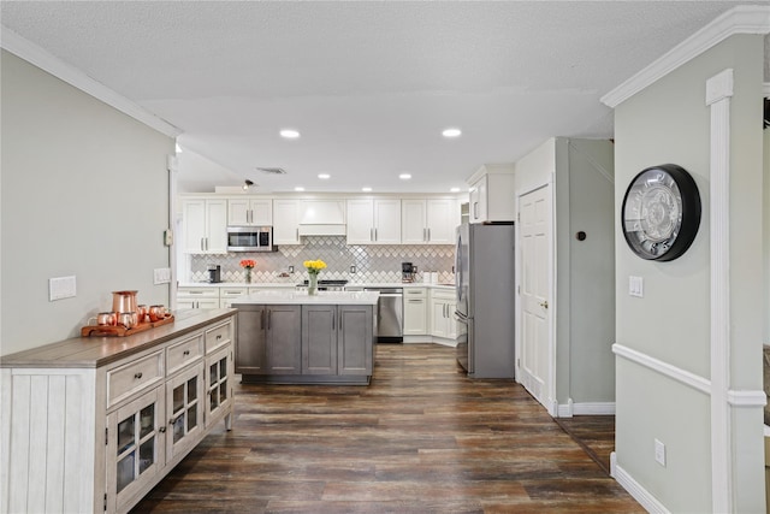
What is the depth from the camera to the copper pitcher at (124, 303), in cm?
246.1
